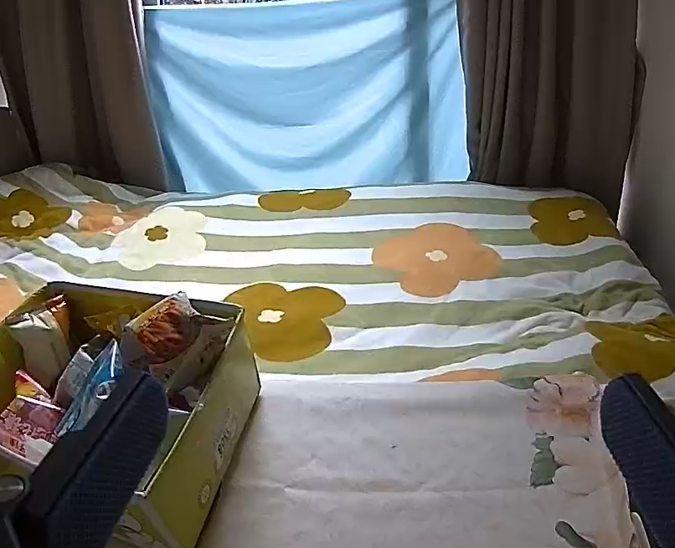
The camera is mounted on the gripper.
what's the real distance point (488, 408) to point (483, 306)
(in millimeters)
roughly 485 millimeters
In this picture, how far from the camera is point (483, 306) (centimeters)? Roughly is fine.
It's 101 centimeters away.
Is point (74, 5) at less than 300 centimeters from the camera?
yes
